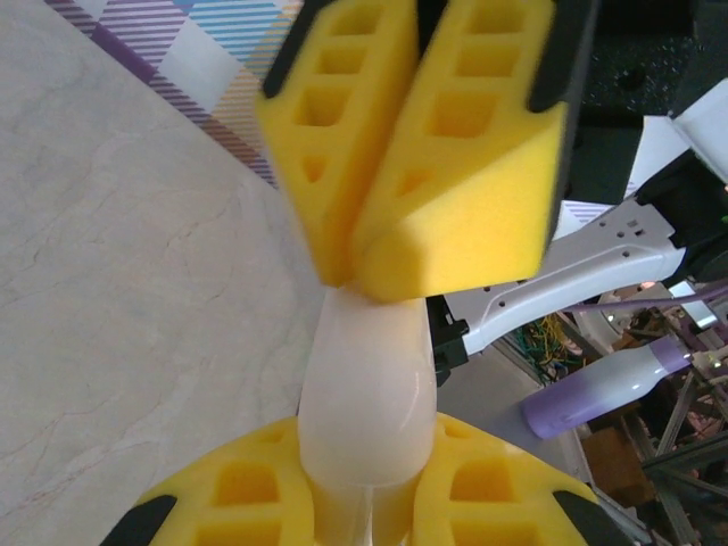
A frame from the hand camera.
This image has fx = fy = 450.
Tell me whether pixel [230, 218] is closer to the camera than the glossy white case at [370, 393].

nope

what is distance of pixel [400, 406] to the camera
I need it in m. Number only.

0.064

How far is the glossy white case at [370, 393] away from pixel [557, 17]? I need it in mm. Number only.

68

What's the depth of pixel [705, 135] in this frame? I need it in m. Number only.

0.249

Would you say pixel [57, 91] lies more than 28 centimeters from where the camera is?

yep

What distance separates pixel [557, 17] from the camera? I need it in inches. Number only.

2.9

